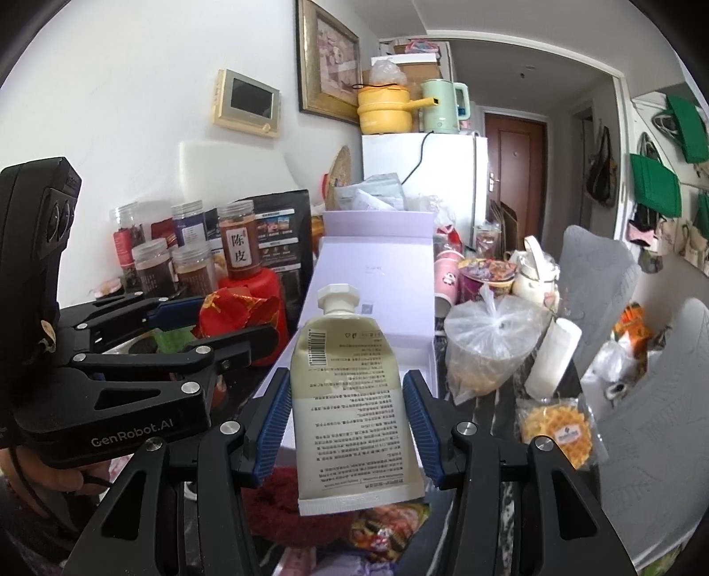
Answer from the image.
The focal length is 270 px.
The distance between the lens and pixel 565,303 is 0.391 meters.
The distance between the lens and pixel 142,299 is 0.154 meters.
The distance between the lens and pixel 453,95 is 0.794 meters.
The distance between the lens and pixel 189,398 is 0.076 meters.
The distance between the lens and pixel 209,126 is 0.456 meters.
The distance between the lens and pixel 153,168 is 0.372 meters.
